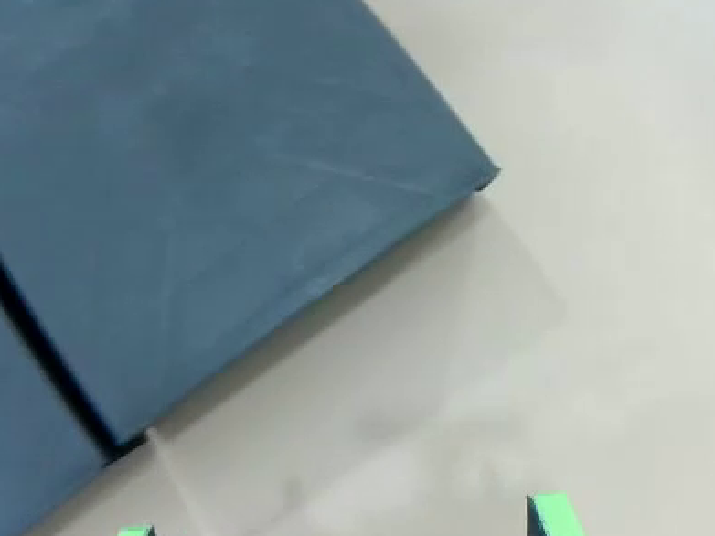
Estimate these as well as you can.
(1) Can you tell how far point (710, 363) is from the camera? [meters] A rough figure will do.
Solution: 0.31
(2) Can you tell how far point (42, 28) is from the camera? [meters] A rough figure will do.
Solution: 0.30
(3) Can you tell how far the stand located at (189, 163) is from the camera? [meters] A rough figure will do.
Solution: 0.30
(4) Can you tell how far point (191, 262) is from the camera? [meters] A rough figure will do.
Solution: 0.29
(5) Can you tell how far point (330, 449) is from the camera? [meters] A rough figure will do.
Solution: 0.33
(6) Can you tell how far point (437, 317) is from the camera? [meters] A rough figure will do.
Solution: 0.34
